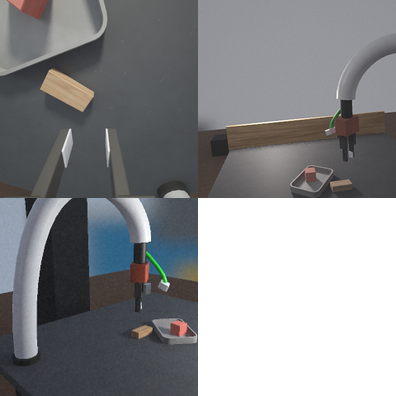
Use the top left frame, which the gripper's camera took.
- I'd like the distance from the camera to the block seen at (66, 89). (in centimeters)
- It's roughly 18.5 cm from the lens.
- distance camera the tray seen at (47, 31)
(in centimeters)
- The tray seen at (47, 31) sits about 16.9 cm away.
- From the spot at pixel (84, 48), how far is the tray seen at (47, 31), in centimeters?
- My estimate is 5.8 cm.
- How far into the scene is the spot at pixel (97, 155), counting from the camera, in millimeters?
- That's 288 mm.
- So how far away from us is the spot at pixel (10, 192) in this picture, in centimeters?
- Around 195.1 cm.
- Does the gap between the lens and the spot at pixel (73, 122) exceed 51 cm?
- no
